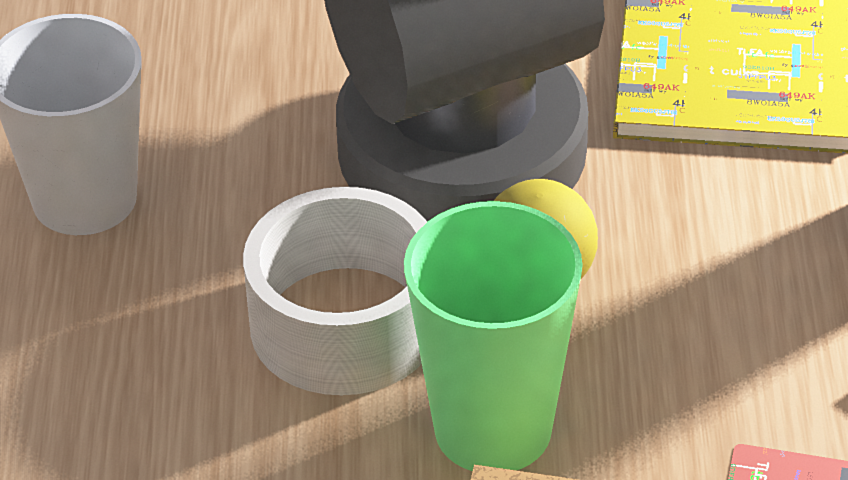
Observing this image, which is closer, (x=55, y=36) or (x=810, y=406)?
(x=810, y=406)

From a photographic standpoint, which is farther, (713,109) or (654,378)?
(713,109)

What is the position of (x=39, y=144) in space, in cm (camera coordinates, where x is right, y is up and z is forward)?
(-18.4, 4.6, 119.8)

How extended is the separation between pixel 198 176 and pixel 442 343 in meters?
0.254

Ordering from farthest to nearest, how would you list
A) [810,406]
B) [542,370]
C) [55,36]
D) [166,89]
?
1. [166,89]
2. [55,36]
3. [810,406]
4. [542,370]

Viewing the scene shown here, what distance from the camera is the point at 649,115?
4.229 ft

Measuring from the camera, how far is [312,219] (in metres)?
1.203

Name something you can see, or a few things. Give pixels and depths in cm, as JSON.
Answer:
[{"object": "cup", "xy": [81, 145], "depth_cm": 119.9}]

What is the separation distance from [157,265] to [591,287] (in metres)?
0.214

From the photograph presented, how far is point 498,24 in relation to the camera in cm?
117.3

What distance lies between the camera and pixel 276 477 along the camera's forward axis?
44.78 inches

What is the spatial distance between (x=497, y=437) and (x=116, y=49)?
285 millimetres

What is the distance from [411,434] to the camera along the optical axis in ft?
3.787

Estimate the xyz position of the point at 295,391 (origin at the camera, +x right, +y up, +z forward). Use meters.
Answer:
(-0.060, -0.071, 1.174)

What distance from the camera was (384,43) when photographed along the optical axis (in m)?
1.176

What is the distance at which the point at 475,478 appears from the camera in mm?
1038

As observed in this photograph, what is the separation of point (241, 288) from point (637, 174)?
21.3cm

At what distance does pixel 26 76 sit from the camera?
1.240 metres
